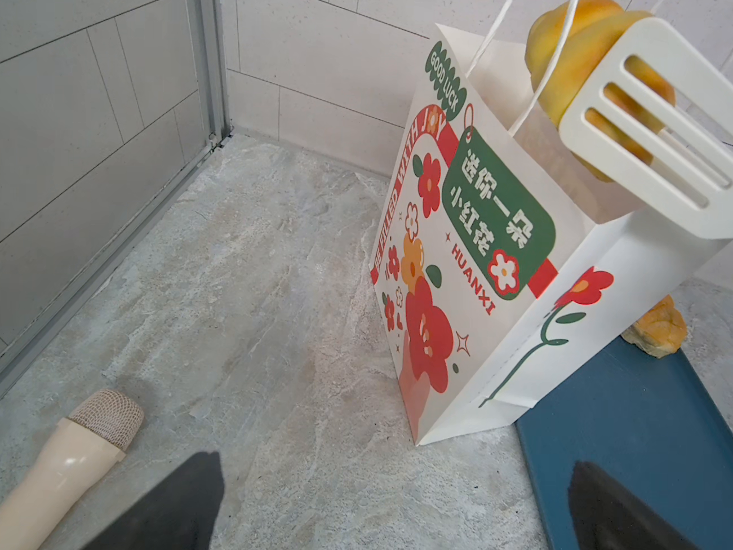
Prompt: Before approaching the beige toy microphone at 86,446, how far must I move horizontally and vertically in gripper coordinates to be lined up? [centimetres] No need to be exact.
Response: 22 cm to the left, 15 cm down

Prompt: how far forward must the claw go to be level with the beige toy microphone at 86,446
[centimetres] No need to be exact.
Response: 13 cm

